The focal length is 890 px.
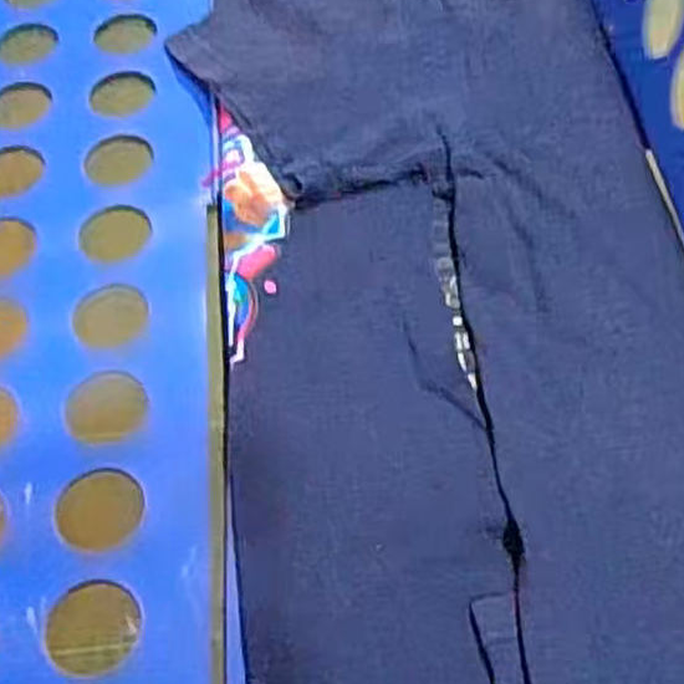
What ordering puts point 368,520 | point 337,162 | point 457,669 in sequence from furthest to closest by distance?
1. point 337,162
2. point 368,520
3. point 457,669

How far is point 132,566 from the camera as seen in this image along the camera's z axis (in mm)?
385

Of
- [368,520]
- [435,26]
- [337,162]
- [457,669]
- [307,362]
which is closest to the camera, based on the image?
[457,669]

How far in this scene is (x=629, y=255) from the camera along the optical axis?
0.437m

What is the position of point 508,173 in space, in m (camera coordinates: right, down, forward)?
(0.087, -0.087, 0.472)

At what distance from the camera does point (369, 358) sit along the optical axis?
417mm

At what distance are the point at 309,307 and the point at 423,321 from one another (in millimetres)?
55

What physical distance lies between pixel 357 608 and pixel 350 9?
0.367 m

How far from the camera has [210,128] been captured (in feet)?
1.689

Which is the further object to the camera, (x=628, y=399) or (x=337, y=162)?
(x=337, y=162)

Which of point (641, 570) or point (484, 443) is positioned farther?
point (484, 443)

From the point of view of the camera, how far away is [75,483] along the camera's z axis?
1.333 ft

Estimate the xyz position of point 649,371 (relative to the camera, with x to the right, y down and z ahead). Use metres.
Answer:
(0.139, 0.014, 0.399)

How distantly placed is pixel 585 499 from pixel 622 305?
103 millimetres

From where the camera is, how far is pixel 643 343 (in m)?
0.407

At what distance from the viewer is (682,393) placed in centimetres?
39.0

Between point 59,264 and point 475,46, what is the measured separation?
26.5cm

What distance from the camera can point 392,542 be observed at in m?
0.371

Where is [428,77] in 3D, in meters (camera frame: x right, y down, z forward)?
(0.049, -0.148, 0.514)

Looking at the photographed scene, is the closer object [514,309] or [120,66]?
[514,309]

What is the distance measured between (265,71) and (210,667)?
13.27 inches

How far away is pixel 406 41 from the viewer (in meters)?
0.534

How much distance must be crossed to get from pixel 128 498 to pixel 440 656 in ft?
0.508
